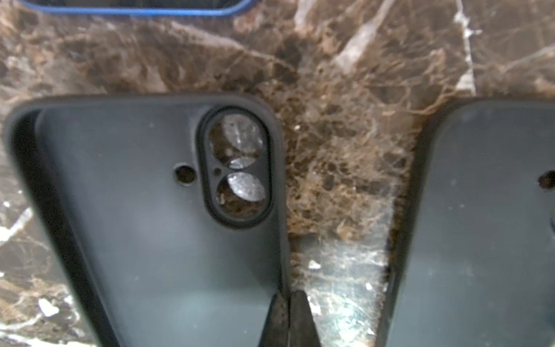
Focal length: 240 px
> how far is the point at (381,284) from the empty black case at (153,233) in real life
3.7 inches
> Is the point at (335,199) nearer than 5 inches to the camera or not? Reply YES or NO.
YES
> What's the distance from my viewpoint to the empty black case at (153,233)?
3.8 inches
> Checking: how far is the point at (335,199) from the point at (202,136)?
2.0 inches
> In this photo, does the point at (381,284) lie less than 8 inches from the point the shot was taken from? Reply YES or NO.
YES
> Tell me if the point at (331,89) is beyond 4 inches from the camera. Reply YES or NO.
NO
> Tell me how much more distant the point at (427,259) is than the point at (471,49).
1.0 inches
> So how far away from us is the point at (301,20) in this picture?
2.6 inches
